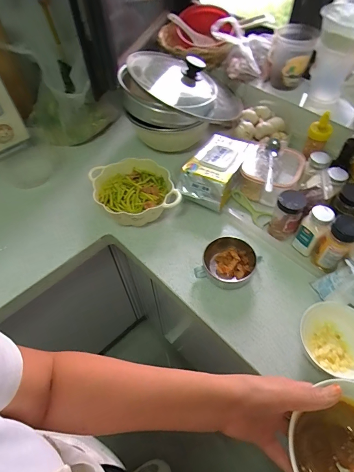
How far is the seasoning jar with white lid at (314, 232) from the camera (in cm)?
64.7
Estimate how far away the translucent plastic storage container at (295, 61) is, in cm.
85.7
